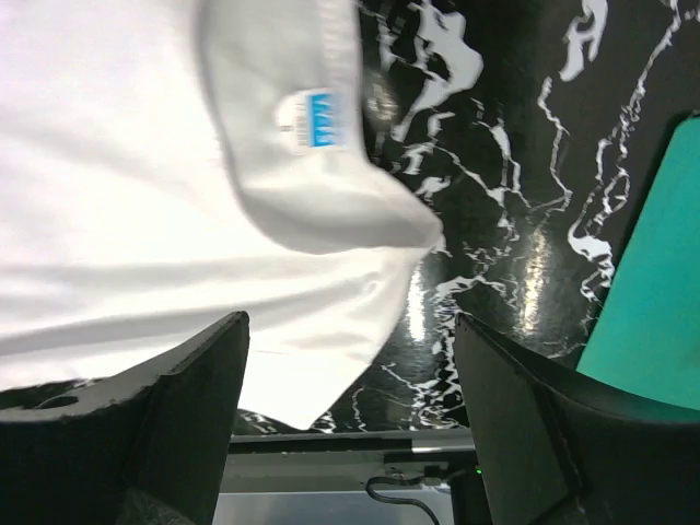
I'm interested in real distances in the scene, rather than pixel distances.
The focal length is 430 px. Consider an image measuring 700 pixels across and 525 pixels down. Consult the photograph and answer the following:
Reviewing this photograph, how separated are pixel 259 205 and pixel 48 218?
12.2 centimetres

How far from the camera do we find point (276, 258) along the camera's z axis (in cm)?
25.6

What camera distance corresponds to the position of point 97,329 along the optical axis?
12.35 inches

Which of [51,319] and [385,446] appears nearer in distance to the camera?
[51,319]

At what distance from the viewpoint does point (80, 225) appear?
242 mm

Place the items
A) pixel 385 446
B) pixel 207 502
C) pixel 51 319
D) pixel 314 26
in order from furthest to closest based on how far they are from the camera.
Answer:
pixel 385 446
pixel 51 319
pixel 314 26
pixel 207 502

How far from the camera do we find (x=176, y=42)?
6.73 inches

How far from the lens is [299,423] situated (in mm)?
413

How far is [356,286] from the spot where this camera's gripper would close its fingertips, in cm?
12.2

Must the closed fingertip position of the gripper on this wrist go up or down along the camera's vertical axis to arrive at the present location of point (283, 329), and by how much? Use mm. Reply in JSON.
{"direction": "down", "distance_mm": 25}

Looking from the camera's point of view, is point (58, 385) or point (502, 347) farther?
point (58, 385)

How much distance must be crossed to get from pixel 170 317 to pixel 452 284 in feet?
0.641

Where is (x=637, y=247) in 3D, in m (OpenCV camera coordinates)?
(0.160, -0.011, 0.239)

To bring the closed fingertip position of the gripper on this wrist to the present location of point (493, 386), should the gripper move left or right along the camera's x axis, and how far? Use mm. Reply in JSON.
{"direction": "right", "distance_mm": 37}

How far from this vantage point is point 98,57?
175 millimetres

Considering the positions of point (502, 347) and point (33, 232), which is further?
point (33, 232)

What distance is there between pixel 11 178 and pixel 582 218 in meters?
0.302

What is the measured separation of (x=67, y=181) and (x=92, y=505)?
206 millimetres

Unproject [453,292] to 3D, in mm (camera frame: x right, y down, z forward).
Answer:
(63, 16, 274)

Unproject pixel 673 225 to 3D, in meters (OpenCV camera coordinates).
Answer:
(0.171, -0.022, 0.227)

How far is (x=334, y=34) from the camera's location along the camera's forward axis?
16.7 centimetres

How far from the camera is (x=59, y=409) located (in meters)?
0.069

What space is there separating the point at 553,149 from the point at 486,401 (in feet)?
0.456

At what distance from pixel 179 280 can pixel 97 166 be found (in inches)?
3.37

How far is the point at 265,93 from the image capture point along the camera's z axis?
0.185 metres

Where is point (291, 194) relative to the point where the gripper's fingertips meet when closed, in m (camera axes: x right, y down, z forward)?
(-0.031, -0.057, 0.073)

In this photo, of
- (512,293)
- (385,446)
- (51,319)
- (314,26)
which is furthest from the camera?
(385,446)
